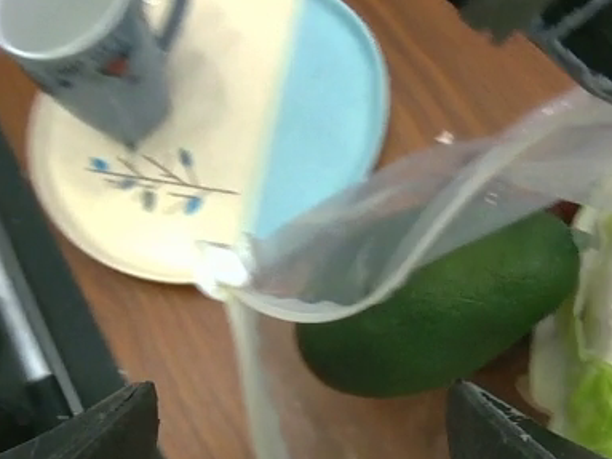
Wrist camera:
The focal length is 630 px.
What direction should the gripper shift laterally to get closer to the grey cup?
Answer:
left
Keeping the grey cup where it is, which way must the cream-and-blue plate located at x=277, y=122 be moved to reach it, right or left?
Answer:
left
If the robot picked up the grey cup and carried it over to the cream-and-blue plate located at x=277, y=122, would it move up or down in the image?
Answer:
down
